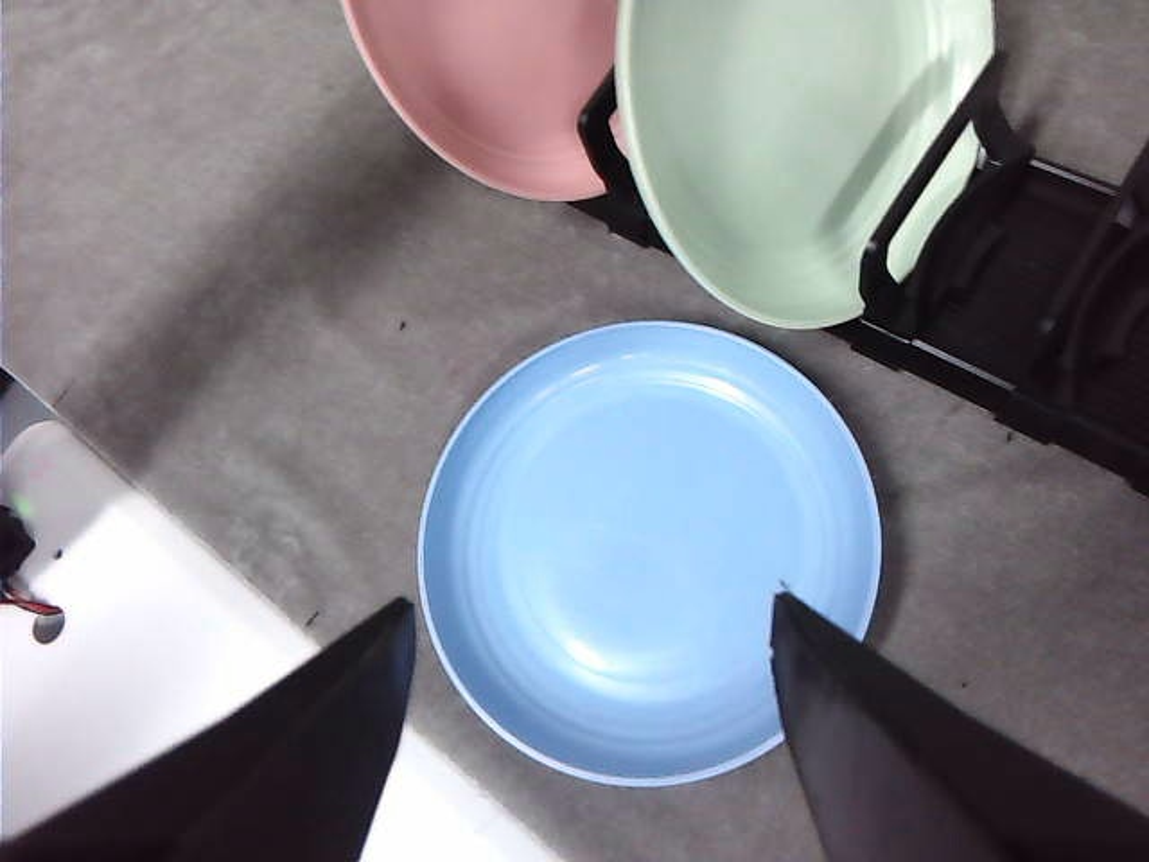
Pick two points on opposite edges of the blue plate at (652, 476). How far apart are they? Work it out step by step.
Physical span: about 19.8 cm
Opposite edges: (501, 733), (788, 365)
Apparent span = sqrt((788 - 501)^2 + (733 - 365)^2) = 467 px
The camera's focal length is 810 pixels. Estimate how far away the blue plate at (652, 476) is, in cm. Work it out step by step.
Distance from the camera = focal length * physical span / apparent span = 810 * 19.8 / 467 = 34.3 cm
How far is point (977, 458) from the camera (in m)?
0.35
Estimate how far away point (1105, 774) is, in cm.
30.3
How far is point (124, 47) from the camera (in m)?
0.57
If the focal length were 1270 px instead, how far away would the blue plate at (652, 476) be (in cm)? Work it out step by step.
Distance from the camera = focal length * physical span / apparent span = 1270 * 19.8 / 467 = 53.8 cm
